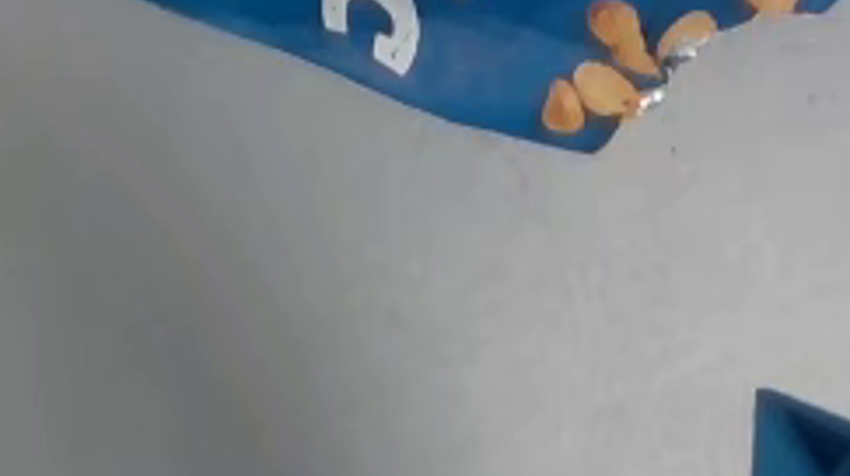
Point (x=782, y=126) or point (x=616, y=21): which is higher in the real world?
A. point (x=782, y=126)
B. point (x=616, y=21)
B
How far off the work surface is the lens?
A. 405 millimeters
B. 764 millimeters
A
